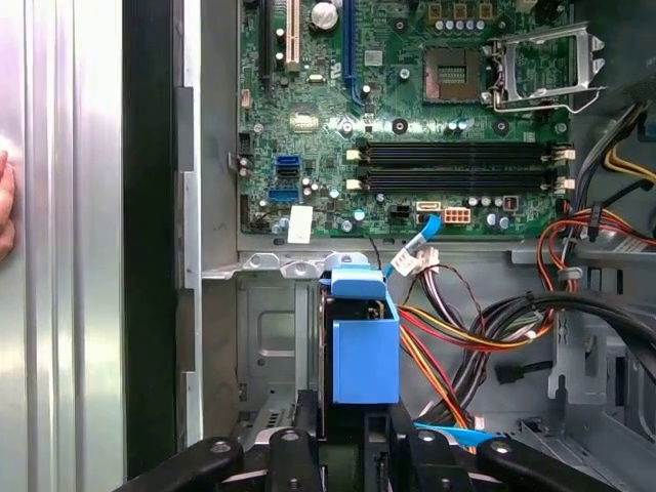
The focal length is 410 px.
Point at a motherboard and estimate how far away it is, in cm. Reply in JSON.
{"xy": [372, 127], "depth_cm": 29.9}
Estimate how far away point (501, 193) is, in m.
0.294
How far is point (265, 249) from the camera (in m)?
0.308
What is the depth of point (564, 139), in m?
0.295
